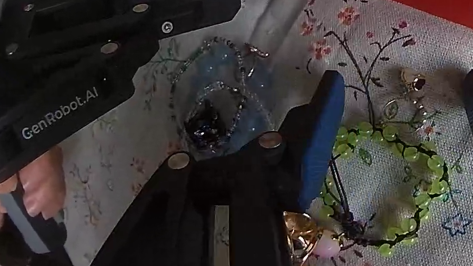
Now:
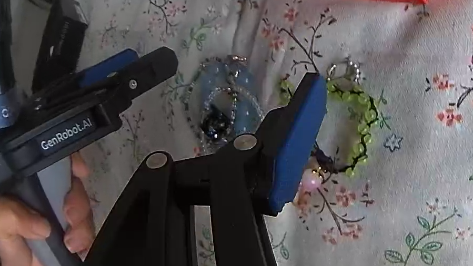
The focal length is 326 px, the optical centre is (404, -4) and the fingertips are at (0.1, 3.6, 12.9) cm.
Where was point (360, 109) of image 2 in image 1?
[423, 173]
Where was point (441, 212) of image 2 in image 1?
out of view
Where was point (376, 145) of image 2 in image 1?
[432, 224]
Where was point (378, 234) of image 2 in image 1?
out of view
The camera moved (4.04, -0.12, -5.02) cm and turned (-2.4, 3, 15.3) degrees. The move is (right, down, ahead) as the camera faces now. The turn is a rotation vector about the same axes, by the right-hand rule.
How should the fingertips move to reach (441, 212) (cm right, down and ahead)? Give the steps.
Match in image 1: out of view, so can't triangulate
Depth: about 13.1 cm
Right of the camera: about 1.8 cm
Down from the camera: about 10.4 cm
Offset = (right, down, depth) - fingertips = (1.8, 10.4, 13.1) - (0.1, 3.6, 12.9) = (1.7, 6.8, 0.2) cm
Between the fingers? no
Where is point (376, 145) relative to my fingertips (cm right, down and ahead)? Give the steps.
Match in image 1: (432, 224)
Lens distortion: too large to triangulate
Depth: about 15.4 cm
Right of the camera: about -1.4 cm
Down from the camera: about 7.7 cm
Offset = (right, down, depth) - fingertips = (-1.4, 7.7, 15.4) - (0.1, 3.6, 12.9) = (-1.5, 4.1, 2.5) cm
Between the fingers? no
